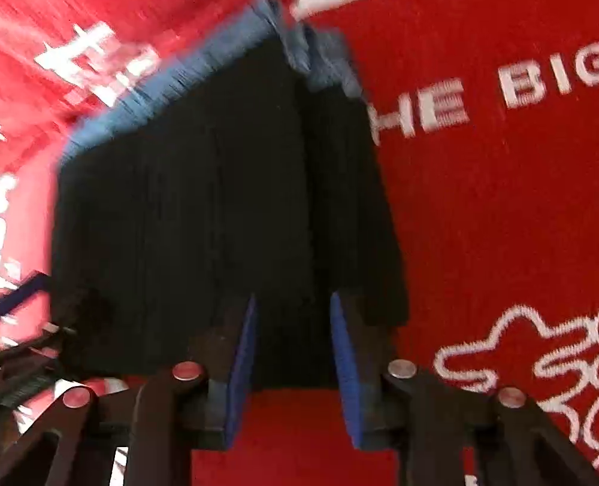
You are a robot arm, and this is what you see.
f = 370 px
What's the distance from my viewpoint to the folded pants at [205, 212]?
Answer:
17.6 cm
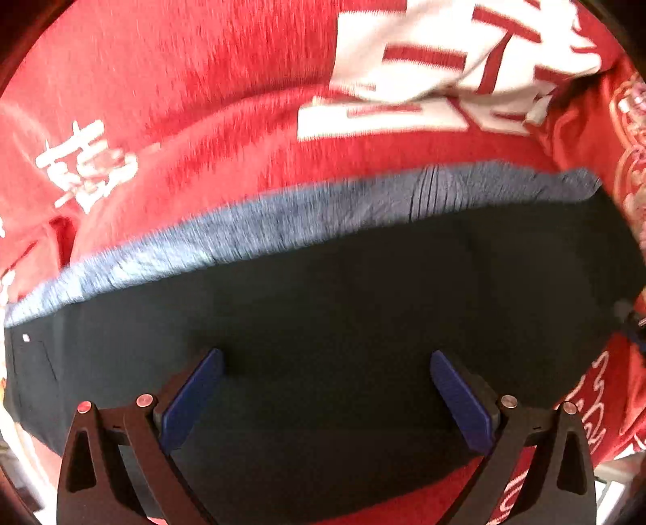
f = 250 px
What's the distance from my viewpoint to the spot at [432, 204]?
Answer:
12.6 cm
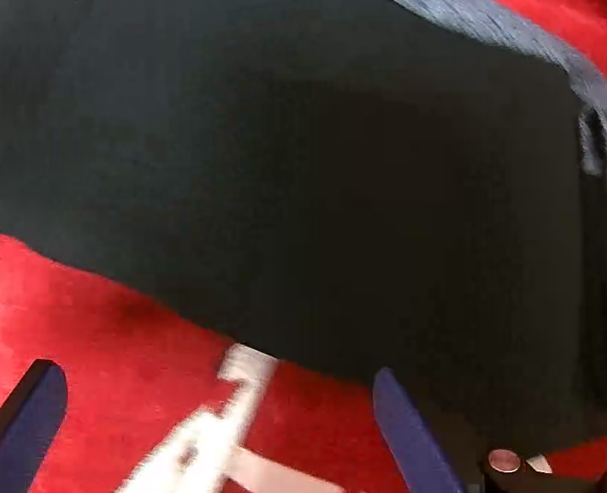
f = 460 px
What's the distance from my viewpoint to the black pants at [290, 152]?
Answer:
15.5 cm
